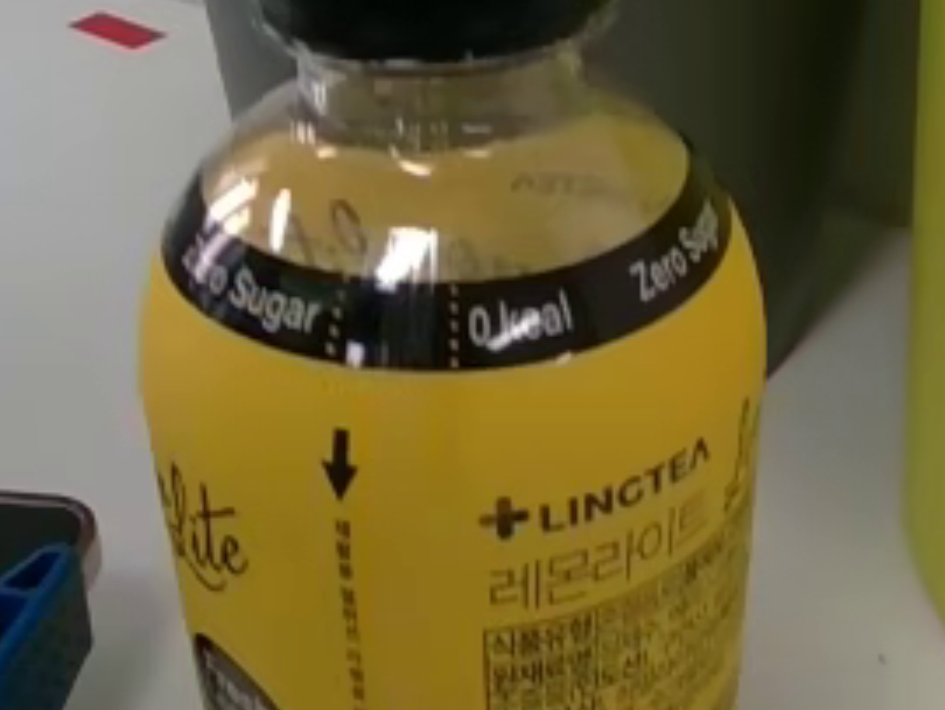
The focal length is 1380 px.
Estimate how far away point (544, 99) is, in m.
0.119
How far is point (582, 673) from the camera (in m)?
0.125
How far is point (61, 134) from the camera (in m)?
0.505
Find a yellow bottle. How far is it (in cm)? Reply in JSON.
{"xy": [456, 631], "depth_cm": 11.9}
